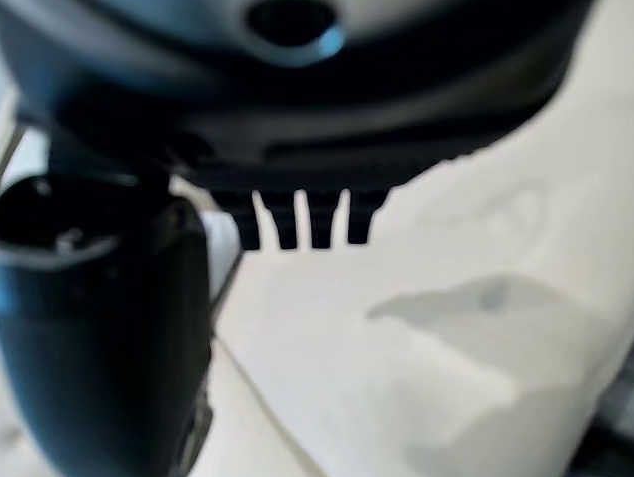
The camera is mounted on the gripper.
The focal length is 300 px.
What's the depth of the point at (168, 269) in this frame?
About 7.1 cm
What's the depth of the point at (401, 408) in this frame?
About 25.6 cm
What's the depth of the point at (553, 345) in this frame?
About 20.9 cm
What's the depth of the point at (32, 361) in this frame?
About 5.9 cm
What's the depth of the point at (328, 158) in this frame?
About 6.4 cm
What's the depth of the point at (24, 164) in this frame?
About 46.2 cm
